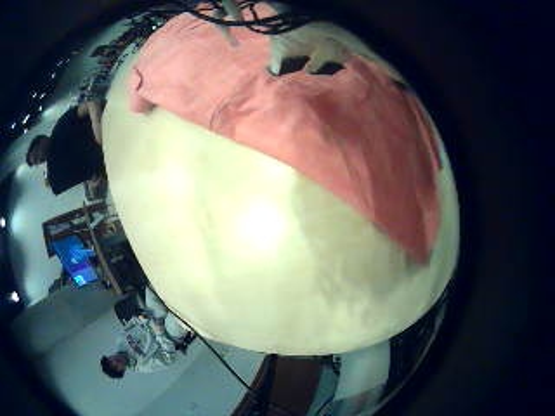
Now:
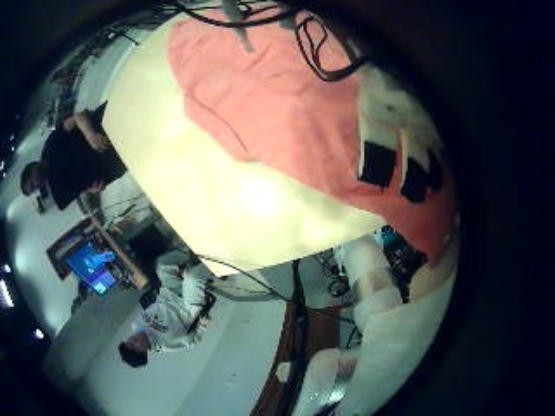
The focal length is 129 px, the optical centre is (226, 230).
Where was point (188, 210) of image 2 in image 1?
[149, 250]
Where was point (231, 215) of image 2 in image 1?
[196, 282]
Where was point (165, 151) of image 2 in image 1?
[132, 165]
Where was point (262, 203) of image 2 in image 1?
[244, 286]
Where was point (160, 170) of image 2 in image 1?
[126, 189]
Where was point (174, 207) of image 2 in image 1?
[137, 239]
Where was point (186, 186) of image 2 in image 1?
[147, 220]
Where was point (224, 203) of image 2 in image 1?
[188, 263]
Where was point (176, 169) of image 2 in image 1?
[138, 192]
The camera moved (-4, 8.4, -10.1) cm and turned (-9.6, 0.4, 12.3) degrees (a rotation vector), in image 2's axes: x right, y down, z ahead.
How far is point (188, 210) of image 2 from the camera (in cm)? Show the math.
Match in image 1: (149, 250)
Lens distortion: too large to triangulate
Depth ≈ 32.8 cm
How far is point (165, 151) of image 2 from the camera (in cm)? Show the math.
Match in image 1: (132, 165)
Lens distortion: too large to triangulate
Depth ≈ 25.3 cm
